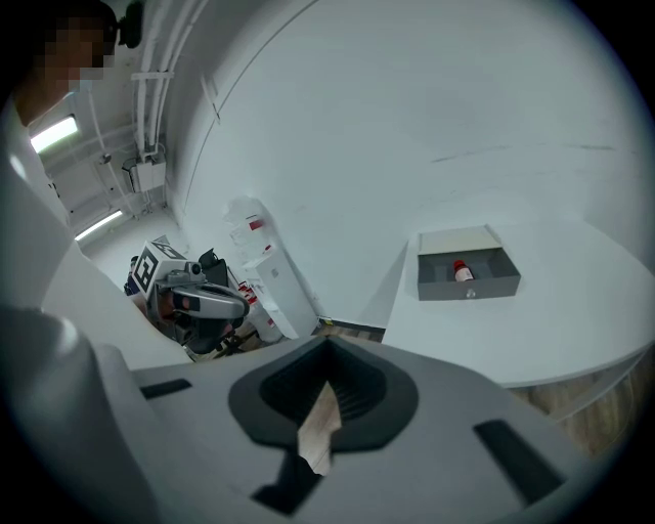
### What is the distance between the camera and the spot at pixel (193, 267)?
7.9 inches

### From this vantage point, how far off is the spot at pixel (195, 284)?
7.9 inches

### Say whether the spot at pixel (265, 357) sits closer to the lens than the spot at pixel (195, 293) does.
yes

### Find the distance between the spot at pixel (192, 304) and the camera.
6.2 inches

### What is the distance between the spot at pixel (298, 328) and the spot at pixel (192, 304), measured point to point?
40.7 inches

